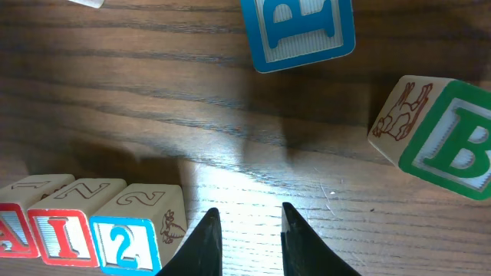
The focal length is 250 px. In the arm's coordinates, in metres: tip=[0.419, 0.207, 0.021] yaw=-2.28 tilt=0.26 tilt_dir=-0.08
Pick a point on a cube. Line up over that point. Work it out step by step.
Cube: pixel (139, 227)
Where the gripper would land: (252, 195)
Error right in the picture ≈ -0.043 m
Error up in the picture ≈ -0.003 m
Picture right, in the arm's axes = (cos(yaw), sin(yaw)) = (cos(-2.28), sin(-2.28)) = (-0.651, -0.759)
Picture up, in the arm's axes = (-sin(yaw), cos(yaw)) = (0.759, -0.651)
Move = error right · picture right + error up · picture up = -0.043 · (-0.651, -0.759) + (-0.003) · (0.759, -0.651) = (0.026, 0.035) m
Target = tip + move = (0.419, 0.207) + (0.026, 0.035) = (0.445, 0.242) m
Length of the move = √(0.026² + 0.035²) = 0.044 m
Already lined up (within 0.02 m)? 0.044 ≥ 0.02, so no
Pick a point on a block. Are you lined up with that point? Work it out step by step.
Block: pixel (428, 133)
Where the gripper would land: (252, 195)
Error right in the picture ≈ 0.057 m
Error up in the picture ≈ 0.040 m
Picture right, in the arm's axes = (cos(yaw), sin(yaw)) = (cos(-2.28), sin(-2.28)) = (-0.651, -0.759)
Picture up, in the arm's axes = (-sin(yaw), cos(yaw)) = (0.759, -0.651)
Move = error right · picture right + error up · picture up = 0.057 · (-0.651, -0.759) + 0.040 · (0.759, -0.651) = (-0.007, -0.069) m
Target = tip + move = (0.419, 0.207) + (-0.007, -0.069) = (0.412, 0.138) m
Length of the move = √((-0.007)² + (-0.069)²) = 0.069 m
Lined up (within 0.02 m)? 0.069 ≥ 0.02, so no
